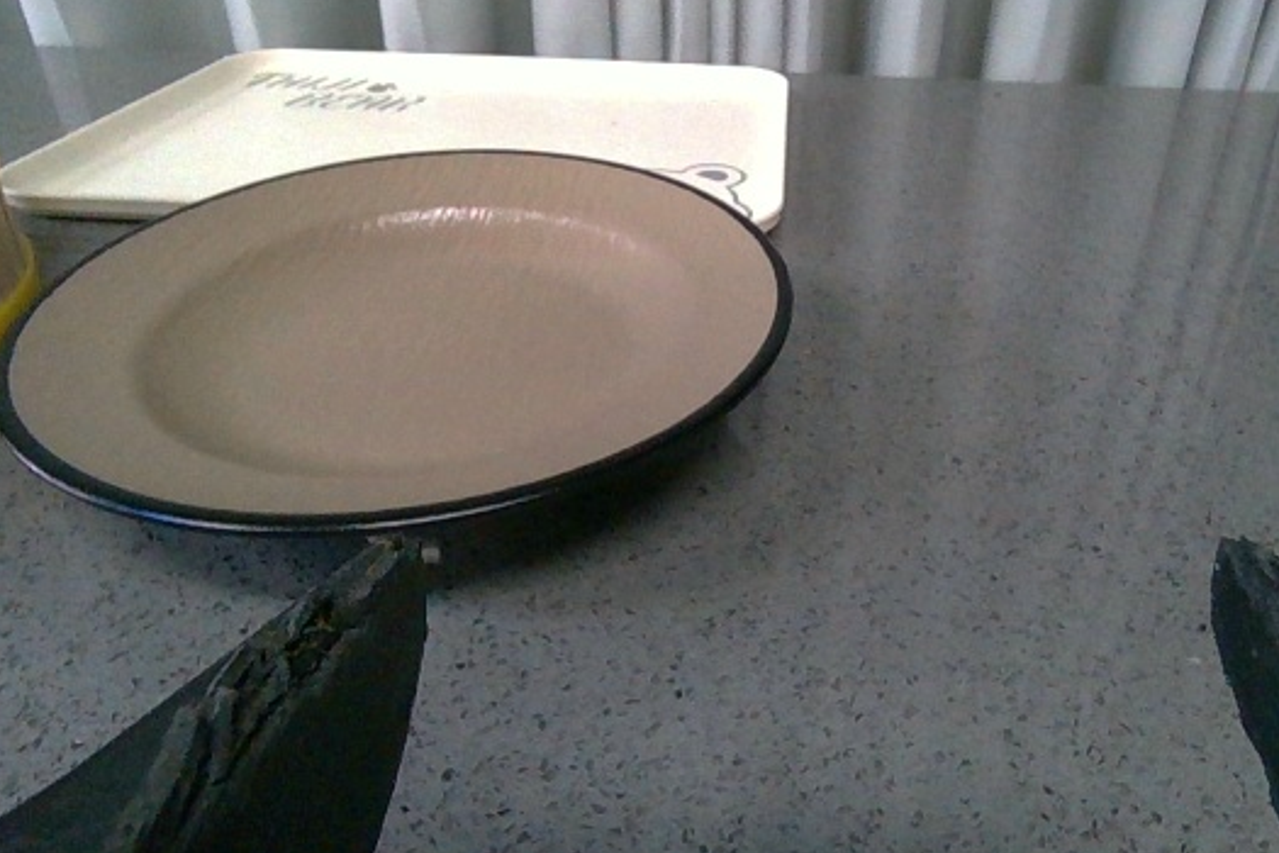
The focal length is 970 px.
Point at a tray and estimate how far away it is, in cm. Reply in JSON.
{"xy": [276, 110], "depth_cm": 60.9}
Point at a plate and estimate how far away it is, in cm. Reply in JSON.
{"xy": [412, 337], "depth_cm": 32.6}
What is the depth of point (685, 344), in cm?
28.9
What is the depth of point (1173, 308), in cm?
39.9
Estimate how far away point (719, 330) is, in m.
0.287
